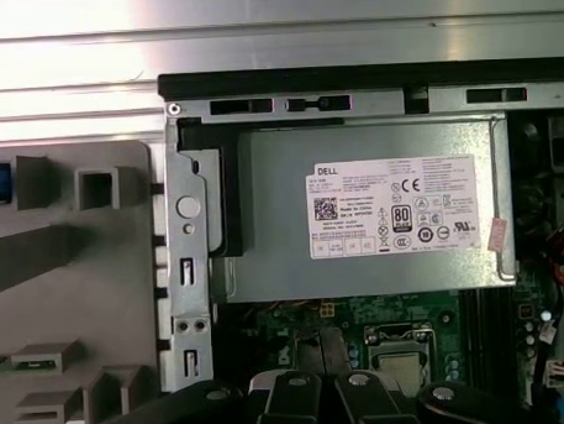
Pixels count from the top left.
Suppose a bug flipped the camera feed horizontally. Would the fixture then show up to the left or right of the power supply?
A) right
B) left
A
To guide a person at the camera from the power supply to the fixture, do I say go right or left?
A) right
B) left
B
